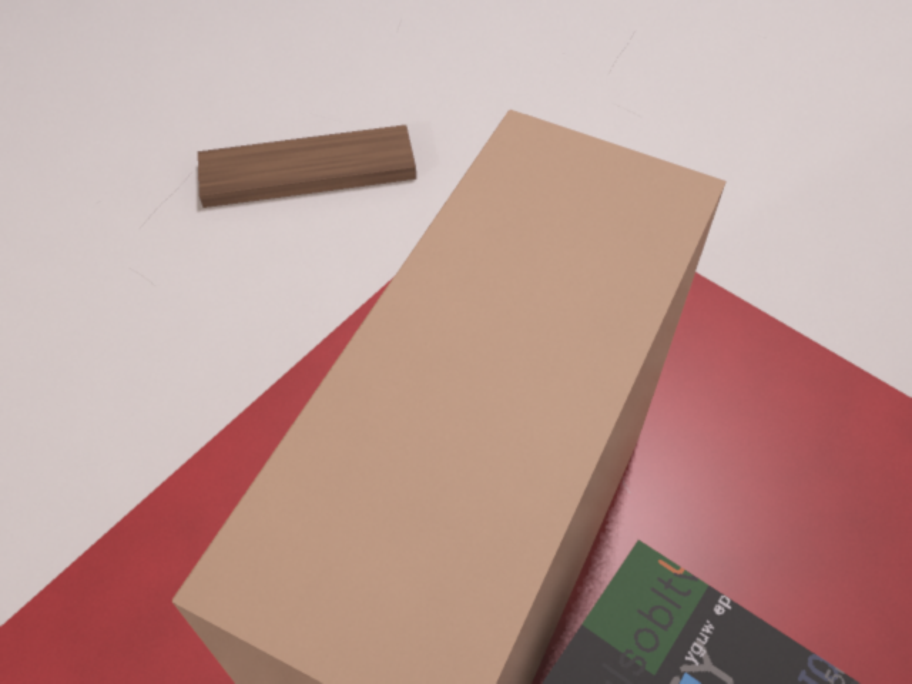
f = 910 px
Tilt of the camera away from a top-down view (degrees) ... 35 degrees
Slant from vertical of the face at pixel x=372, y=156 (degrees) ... 90 degrees
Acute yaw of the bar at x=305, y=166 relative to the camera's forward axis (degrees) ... 80 degrees
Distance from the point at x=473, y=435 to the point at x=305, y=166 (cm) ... 25.4 cm
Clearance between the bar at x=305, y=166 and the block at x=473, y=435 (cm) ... 11.2 cm
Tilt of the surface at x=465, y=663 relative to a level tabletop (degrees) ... 0 degrees
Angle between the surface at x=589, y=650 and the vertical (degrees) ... 90 degrees
